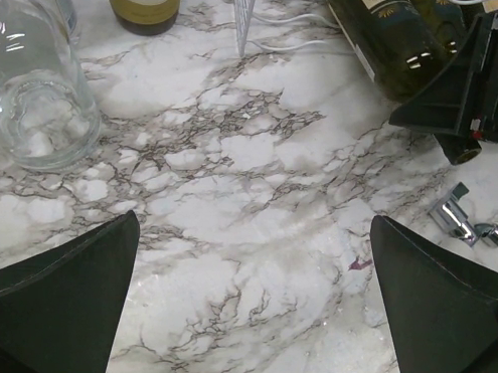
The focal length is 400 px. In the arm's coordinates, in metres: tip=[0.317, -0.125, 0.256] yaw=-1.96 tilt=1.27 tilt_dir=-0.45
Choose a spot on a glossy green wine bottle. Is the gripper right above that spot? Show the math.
Glossy green wine bottle: at (396, 48)
Spot straight below the gripper: (212, 291)
Error right in the image: about 0.160 m
Error up in the image: about 0.222 m
Image right, in the arm's axes = (cos(yaw), sin(yaw)) = (cos(-1.96), sin(-1.96)) = (-0.379, -0.925)
Image up, in the arm's axes = (-sin(yaw), cos(yaw)) = (0.925, -0.379)
Move = error right * image right + error up * image up = 0.160 * (-0.379, -0.925) + 0.222 * (0.925, -0.379) = (0.145, -0.232) m
New position = tip + move = (0.317, -0.125) + (0.145, -0.232) = (0.462, -0.357) m
Distance to move = sqrt(0.145^2 + (-0.232)^2) = 0.274 m
Lined up (within 0.02 m)? 0.274 >= 0.02, so no
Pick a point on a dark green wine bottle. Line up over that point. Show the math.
Dark green wine bottle: at (442, 14)
Spot straight below the gripper: (212, 291)
Error right in the image: about 0.236 m
Error up in the image: about 0.299 m
Image right, in the arm's axes = (cos(yaw), sin(yaw)) = (cos(-1.96), sin(-1.96)) = (-0.379, -0.925)
Image up, in the arm's axes = (-sin(yaw), cos(yaw)) = (0.925, -0.379)
Move = error right * image right + error up * image up = 0.236 * (-0.379, -0.925) + 0.299 * (0.925, -0.379) = (0.187, -0.332) m
New position = tip + move = (0.317, -0.125) + (0.187, -0.332) = (0.504, -0.457) m
Distance to move = sqrt(0.187^2 + (-0.332)^2) = 0.381 m
Lined up already (within 0.02 m)? 0.381 >= 0.02, so no
